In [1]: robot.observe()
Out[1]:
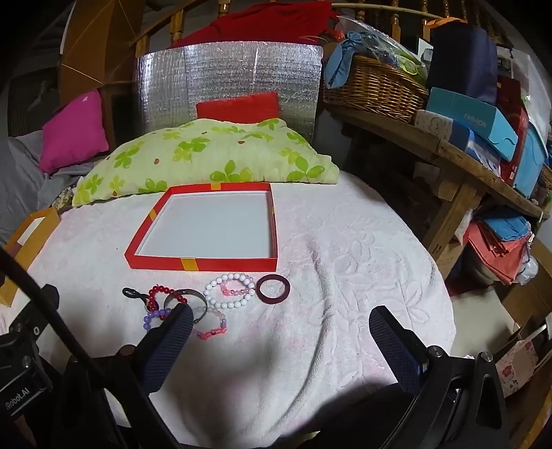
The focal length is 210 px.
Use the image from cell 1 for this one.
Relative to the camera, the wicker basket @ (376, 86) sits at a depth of 53.3 centimetres.
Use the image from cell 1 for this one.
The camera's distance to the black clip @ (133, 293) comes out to 27.8 centimetres.
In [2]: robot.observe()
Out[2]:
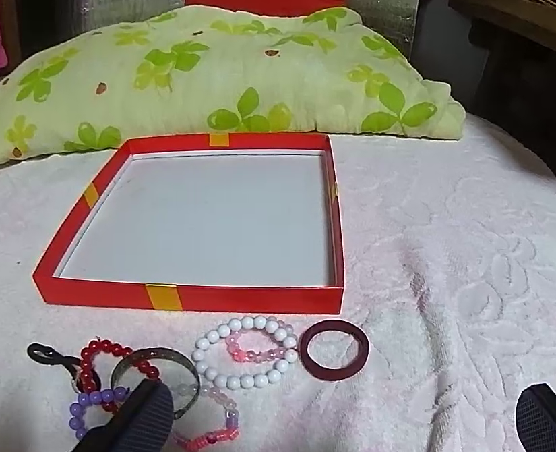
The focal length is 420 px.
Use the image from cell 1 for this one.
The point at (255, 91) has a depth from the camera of 87.1 centimetres.
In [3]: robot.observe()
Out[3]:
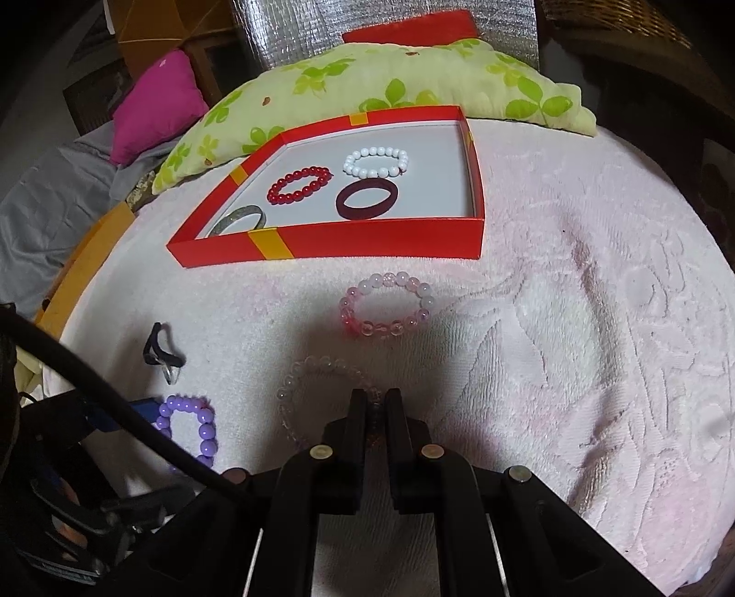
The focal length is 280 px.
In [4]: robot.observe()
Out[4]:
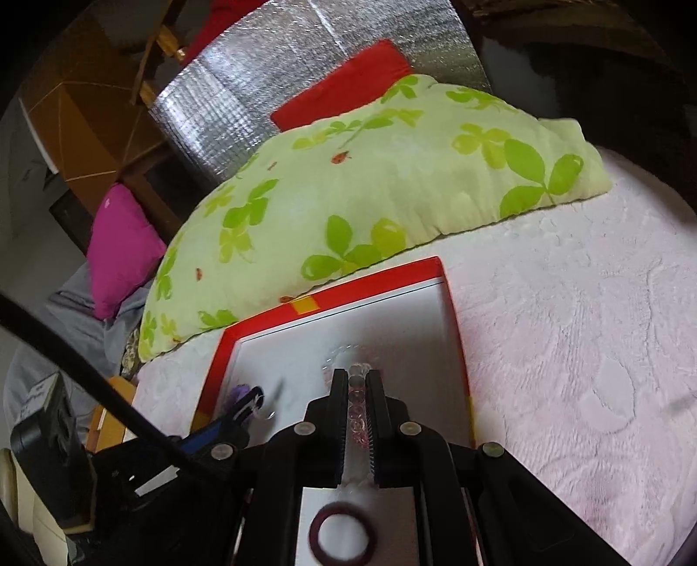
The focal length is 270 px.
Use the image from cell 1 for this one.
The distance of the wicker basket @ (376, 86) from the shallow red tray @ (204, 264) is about 76.7 centimetres.
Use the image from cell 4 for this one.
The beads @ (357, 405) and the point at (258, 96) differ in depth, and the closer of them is the beads @ (357, 405).
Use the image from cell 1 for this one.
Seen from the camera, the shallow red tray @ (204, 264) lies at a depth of 32.2 centimetres.
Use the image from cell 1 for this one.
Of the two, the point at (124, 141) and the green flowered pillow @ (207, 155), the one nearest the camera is the green flowered pillow @ (207, 155).
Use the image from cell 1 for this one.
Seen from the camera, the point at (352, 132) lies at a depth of 102.9 centimetres.
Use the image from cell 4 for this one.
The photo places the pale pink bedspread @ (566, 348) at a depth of 14.0 centimetres.
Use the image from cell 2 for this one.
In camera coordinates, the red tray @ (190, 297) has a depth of 31.9 centimetres.
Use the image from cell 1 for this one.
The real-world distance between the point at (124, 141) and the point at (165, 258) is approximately 103.6 centimetres.
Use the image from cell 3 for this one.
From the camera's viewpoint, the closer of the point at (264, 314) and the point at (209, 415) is the point at (209, 415).
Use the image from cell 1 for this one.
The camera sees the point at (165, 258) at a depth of 31.1 centimetres.
